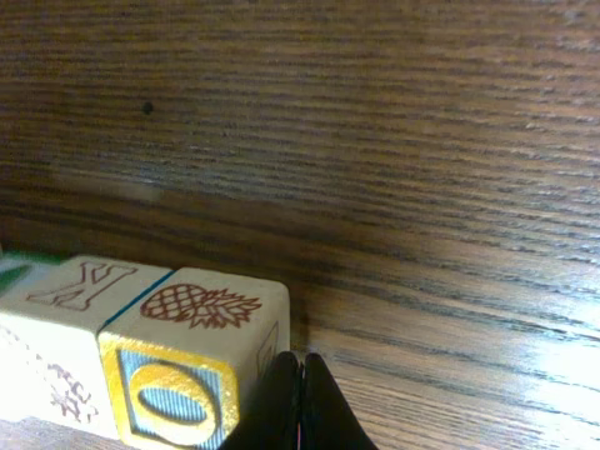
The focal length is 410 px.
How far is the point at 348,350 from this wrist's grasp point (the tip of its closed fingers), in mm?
14

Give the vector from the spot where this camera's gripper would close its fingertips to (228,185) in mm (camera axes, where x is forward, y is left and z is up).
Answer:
(0, 16, 44)

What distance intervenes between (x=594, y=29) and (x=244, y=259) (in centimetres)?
8.2

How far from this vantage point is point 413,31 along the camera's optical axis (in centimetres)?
7.4

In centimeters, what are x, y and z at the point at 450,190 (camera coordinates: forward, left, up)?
(8.1, -3.0, 0.7)

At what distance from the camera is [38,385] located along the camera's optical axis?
0.092 m

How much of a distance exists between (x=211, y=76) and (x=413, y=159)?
4.7 centimetres

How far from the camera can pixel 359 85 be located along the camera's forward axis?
80mm

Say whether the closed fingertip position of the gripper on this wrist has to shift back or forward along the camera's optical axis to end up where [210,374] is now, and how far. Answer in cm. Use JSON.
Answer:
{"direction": "back", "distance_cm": 1.9}

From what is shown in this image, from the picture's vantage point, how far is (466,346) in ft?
0.297

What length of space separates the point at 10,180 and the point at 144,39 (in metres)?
0.062

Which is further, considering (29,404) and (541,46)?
(29,404)

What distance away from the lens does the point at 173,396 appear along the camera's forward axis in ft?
0.265

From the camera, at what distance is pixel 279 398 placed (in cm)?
7.0

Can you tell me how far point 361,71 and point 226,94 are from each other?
0.030m

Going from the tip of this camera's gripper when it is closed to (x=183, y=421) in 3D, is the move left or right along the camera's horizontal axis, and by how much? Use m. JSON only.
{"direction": "left", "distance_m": 0.023}

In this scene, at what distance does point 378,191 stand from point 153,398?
63 mm

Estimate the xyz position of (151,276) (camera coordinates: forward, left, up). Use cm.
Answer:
(9.9, 3.6, -1.3)

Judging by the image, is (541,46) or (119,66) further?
(119,66)

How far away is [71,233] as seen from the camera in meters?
0.115

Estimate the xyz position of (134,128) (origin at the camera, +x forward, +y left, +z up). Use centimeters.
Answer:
(9.8, 4.0, 2.4)

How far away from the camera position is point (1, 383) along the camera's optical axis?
0.097m

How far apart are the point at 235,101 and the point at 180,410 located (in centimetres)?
6.6

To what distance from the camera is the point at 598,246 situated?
76 millimetres
